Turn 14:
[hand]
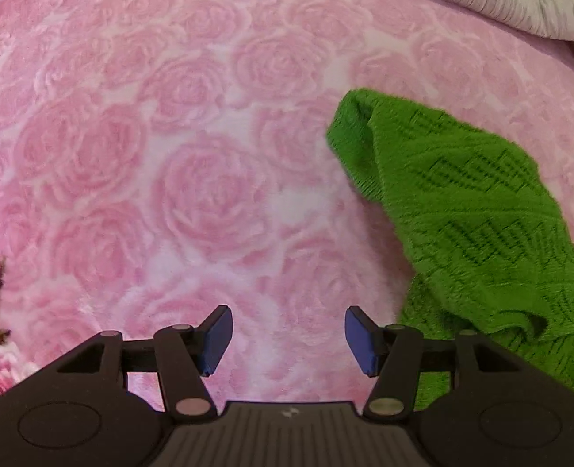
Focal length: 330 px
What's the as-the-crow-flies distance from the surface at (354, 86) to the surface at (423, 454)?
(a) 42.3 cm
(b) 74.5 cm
(a)
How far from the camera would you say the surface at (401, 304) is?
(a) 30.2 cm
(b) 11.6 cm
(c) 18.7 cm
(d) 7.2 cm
(a)
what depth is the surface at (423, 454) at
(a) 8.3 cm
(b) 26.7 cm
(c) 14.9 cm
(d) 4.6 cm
(d)
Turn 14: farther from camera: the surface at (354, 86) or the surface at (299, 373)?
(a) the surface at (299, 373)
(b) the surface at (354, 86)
(b)
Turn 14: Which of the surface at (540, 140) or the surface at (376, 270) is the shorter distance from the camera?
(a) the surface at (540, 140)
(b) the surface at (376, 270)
(b)
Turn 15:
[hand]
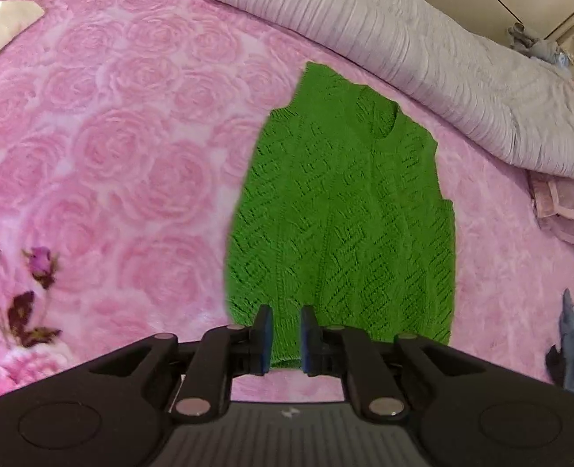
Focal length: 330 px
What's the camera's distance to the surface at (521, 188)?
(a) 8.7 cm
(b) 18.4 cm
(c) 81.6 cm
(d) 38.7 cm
(c)
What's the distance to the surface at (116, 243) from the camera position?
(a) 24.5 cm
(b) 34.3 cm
(b)
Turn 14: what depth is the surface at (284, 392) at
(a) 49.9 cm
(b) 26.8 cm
(b)
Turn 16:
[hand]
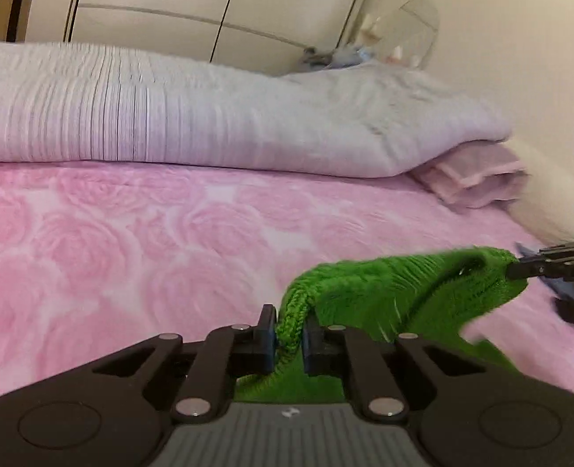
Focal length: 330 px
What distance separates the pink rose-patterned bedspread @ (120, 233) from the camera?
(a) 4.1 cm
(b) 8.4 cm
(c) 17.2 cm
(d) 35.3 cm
(d)
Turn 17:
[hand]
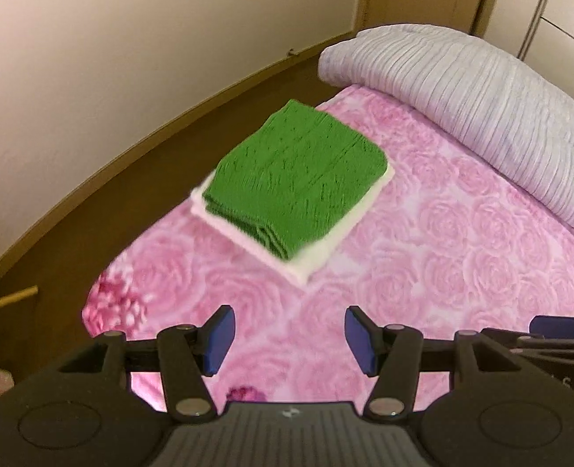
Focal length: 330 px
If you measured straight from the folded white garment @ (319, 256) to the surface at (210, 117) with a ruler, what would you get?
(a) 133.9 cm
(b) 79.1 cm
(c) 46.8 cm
(a)
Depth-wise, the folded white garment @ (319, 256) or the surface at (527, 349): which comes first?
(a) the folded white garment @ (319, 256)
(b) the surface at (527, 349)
(b)
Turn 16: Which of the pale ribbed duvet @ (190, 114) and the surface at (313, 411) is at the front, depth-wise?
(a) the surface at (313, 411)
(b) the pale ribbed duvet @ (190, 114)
(a)
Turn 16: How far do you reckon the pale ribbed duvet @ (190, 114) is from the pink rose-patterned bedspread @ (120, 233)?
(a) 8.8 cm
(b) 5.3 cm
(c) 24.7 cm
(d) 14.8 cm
(c)
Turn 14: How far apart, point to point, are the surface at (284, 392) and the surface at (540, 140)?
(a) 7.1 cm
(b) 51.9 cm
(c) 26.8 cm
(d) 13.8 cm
(b)
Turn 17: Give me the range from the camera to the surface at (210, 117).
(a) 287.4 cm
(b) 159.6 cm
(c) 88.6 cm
(b)
